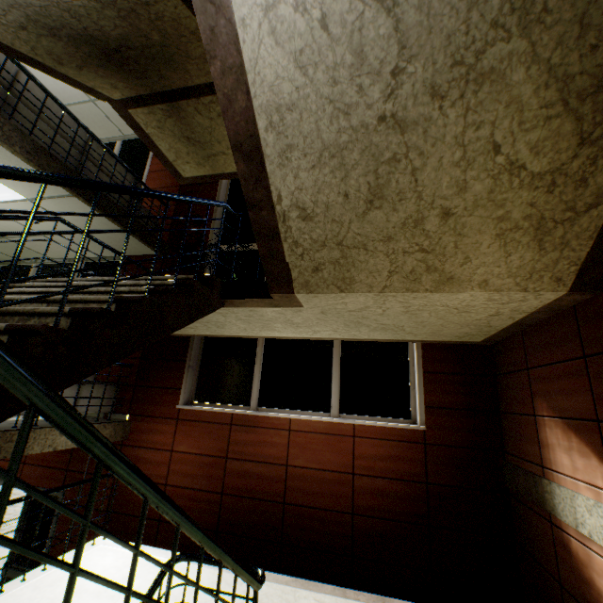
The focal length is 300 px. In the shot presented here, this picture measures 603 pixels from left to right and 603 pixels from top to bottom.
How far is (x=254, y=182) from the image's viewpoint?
7.43ft

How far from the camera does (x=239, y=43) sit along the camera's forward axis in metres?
1.76

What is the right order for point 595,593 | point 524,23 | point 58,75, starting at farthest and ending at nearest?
1. point 58,75
2. point 595,593
3. point 524,23

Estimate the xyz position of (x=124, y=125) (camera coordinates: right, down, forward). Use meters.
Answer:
(-4.44, -4.42, 7.58)

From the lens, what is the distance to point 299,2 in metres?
1.60

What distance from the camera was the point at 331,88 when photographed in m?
1.81

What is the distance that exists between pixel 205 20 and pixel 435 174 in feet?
5.43

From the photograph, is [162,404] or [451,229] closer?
[451,229]

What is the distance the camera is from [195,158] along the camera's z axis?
20.0 feet

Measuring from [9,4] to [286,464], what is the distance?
616 centimetres

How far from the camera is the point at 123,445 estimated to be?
528 centimetres

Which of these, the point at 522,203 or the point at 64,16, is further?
the point at 64,16

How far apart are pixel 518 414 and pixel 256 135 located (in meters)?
4.18

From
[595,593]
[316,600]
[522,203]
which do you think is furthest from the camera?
[316,600]

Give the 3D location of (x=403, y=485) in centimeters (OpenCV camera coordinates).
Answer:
(143, 257, 421)

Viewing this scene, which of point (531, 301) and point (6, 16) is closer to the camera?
point (531, 301)

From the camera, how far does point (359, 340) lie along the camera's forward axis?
16.1 feet

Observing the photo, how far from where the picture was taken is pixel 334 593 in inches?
152

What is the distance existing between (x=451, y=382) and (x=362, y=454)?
1.69 m

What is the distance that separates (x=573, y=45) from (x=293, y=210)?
1761 mm

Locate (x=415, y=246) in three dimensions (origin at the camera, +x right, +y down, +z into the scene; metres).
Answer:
(0.90, -0.43, 2.37)

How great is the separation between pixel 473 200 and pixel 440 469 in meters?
3.75

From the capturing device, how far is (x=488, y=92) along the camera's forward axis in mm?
1701
